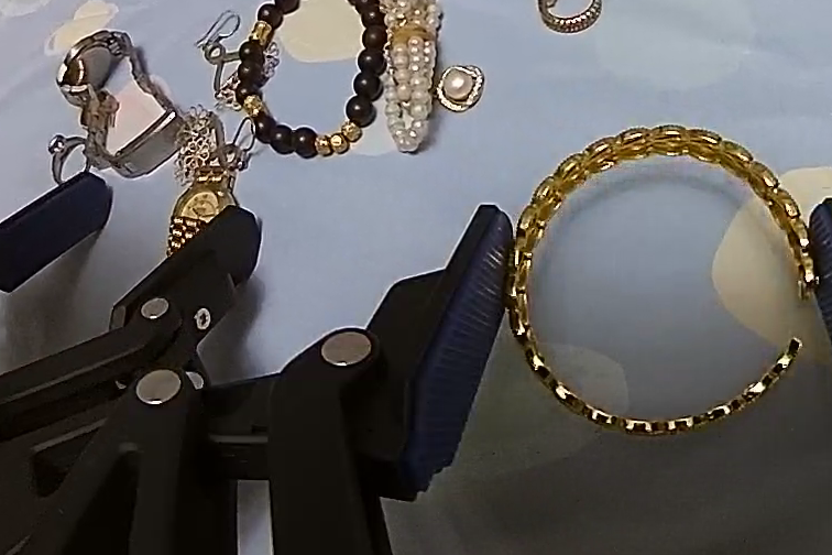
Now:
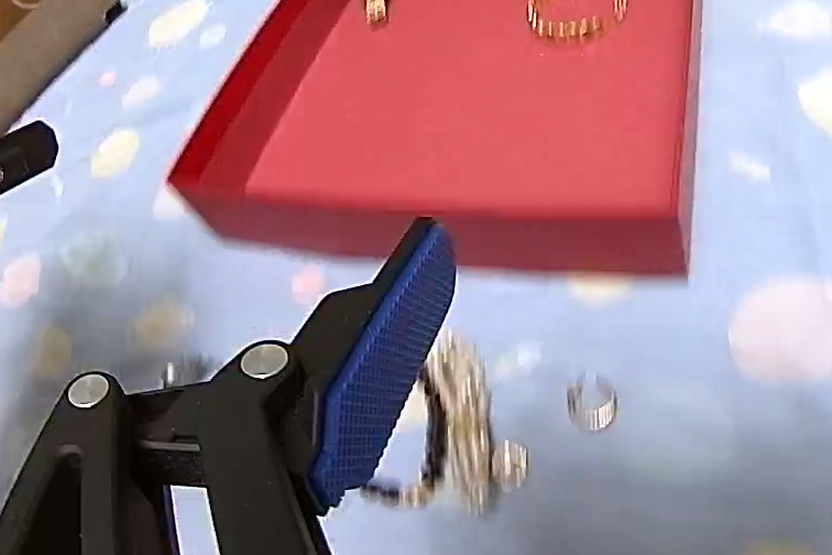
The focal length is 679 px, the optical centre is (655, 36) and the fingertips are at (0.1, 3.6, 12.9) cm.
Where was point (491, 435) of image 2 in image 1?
[439, 50]
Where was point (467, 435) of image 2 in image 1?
[408, 44]
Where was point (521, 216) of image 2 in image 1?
out of view
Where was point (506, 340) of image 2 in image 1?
out of view
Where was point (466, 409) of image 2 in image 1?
[409, 19]
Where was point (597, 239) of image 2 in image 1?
out of view
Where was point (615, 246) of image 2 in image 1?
out of view
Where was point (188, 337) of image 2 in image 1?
[108, 27]
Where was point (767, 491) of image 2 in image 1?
[796, 92]
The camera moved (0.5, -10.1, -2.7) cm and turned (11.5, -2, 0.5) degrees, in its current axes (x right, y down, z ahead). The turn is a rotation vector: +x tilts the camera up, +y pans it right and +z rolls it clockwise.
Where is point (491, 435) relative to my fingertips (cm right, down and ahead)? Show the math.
Same point in image 1: (439, 50)
Lens distortion: too large to triangulate
Depth ≈ 20.9 cm
Right of the camera ≈ -5.9 cm
Down from the camera ≈ 14.3 cm
Offset = (right, down, depth) − fingertips = (-5.9, 14.3, 20.9) − (0.1, 3.6, 12.9) = (-6.0, 10.7, 8.0) cm
Between the fingers? no
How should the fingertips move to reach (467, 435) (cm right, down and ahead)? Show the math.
Same point in image 1: (408, 44)
Lens distortion: too large to triangulate
Depth ≈ 20.3 cm
Right of the camera ≈ -6.7 cm
Down from the camera ≈ 14.1 cm
Offset = (right, down, depth) − fingertips = (-6.7, 14.1, 20.3) − (0.1, 3.6, 12.9) = (-6.8, 10.5, 7.4) cm
Between the fingers? no
